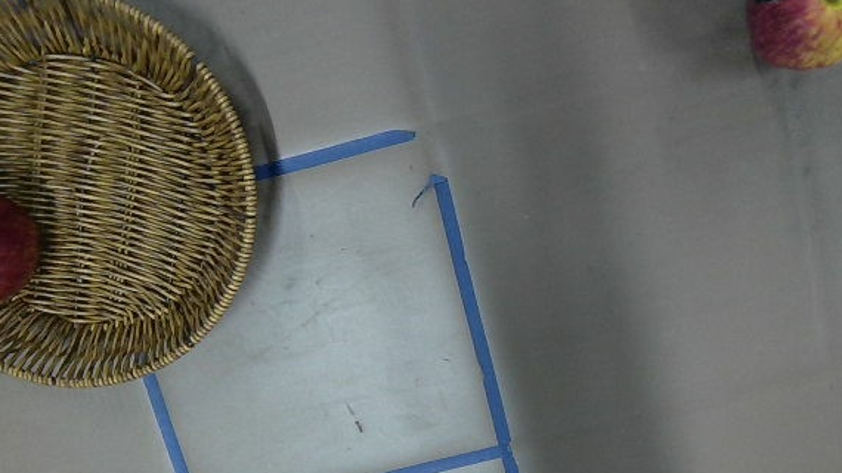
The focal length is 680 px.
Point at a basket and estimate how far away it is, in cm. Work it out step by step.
Pixel: (108, 132)
Opposite edges: (115, 0), (115, 383)
Size in pixels = 383 - 0 = 383 px
Physical size: about 23.6 cm
Depth = focal length * physical size / size in pixels = 680 * 23.6 / 383 = 41.9 cm
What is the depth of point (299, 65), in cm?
44.7
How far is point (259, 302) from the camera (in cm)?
47.6
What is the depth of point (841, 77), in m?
0.45
